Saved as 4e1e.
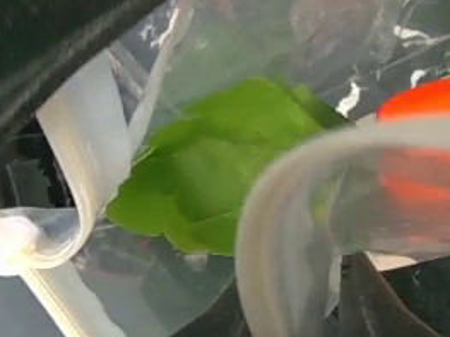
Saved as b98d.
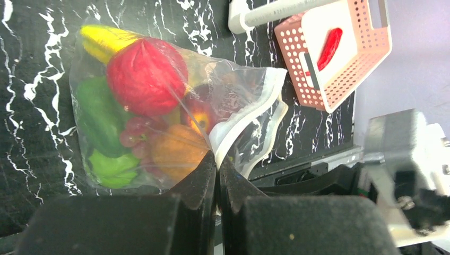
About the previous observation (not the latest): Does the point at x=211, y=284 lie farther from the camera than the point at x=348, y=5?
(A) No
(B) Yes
(B)
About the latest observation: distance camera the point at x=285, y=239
30 millimeters
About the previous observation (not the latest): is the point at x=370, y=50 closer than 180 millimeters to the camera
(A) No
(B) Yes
(A)
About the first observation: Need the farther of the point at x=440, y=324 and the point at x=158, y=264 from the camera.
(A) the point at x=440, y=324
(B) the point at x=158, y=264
(B)
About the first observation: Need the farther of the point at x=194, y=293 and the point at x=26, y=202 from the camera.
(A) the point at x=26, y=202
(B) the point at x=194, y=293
(B)
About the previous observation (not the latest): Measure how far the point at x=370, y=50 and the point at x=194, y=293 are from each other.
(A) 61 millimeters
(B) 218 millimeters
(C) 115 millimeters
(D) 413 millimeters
(B)
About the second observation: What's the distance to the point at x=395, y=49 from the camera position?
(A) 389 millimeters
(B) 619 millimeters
(B)
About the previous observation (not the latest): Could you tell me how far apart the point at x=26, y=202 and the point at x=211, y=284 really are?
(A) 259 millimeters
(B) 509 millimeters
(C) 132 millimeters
(C)
